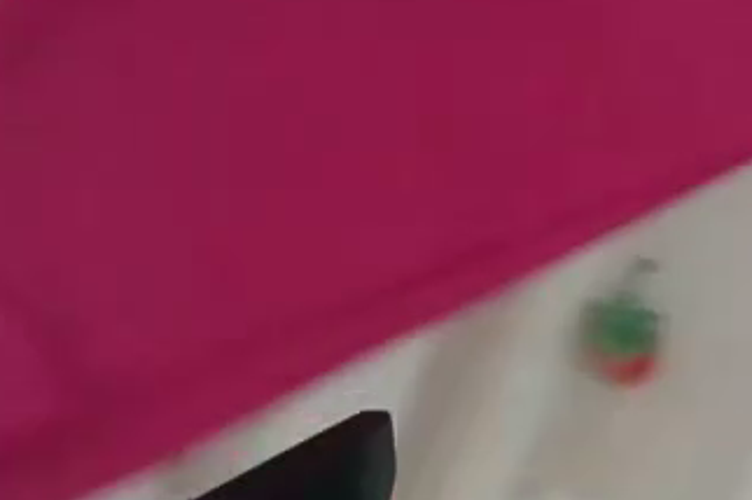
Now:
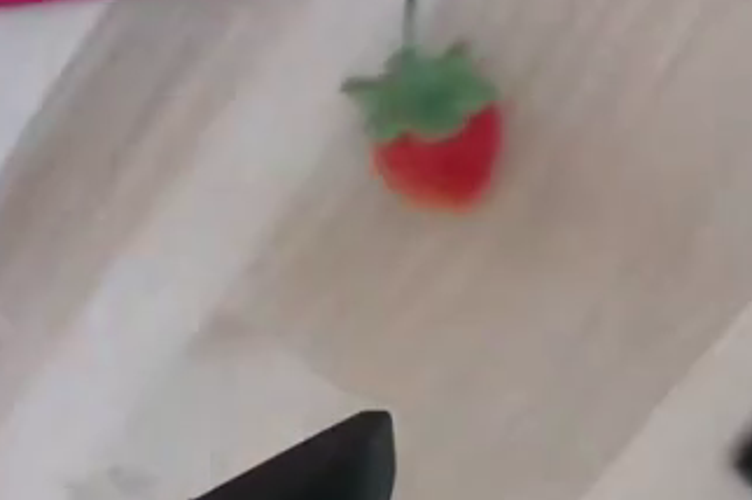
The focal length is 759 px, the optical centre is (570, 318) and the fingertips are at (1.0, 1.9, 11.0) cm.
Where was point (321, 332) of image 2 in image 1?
[578, 476]
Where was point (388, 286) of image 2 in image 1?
[610, 436]
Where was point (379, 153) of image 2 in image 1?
[595, 365]
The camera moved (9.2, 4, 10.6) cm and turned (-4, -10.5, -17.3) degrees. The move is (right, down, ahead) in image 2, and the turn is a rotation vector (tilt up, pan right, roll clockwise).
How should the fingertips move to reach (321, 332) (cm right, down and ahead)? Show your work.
In image 1: (578, 476)
Lens distortion: small
Without the rotation = (578, 476) rotated by (4, 10.5, 17.3) degrees = (676, 440)
Parallax in x = 676 − 321 = 355 px
Pixels from centre = 676 − 570 = 106 px
Depth = (focal length × move right − pixels from centre × move ahead) / parallax = (759 × 9.2 − 106 × 10.6) / 355 = (6982.8 − 1123.6) / 355 = 5859.2 / 355 = 16.5 cm
Right of the camera = (x − centre x) × depth / focal length = (321 − 570) × 16.5 / 759 = -5.4 cm
Down from the camera = (y − centre y) × depth / focal length = (332 − 318) × 16.5 / 759 = 0.3 cm
From the fingertips = (right, down, depth) − fingertips = (-5.4, 0.3, 16.5) − (1.0, 1.9, 11.0) = (-6.4, -1.6, 5.5) cm
Between the fingers? no
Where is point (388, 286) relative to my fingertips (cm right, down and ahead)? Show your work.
In image 1: (610, 436)
Lens distortion: small
Without the rotation = (610, 436) rotated by (4, 10.5, 17.3) degrees = (719, 413)
Parallax in x = 719 − 388 = 331 px
Pixels from centre = 719 − 570 = 149 px
Depth = (focal length × move right − pixels from centre × move ahead) / parallax = (759 × 9.2 − 149 × 10.6) / 331 = (6982.8 − 1579.4) / 331 = 5403.4 / 331 = 16.3 cm
Right of the camera = (x − centre x) × depth / focal length = (388 − 570) × 16.3 / 759 = -3.9 cm
Down from the camera = (y − centre y) × depth / focal length = (286 − 318) × 16.3 / 759 = -0.7 cm
From the fingertips = (right, down, depth) − fingertips = (-3.9, -0.7, 16.3) − (1.0, 1.9, 11.0) = (-4.9, -2.6, 5.3) cm
Between the fingers? no
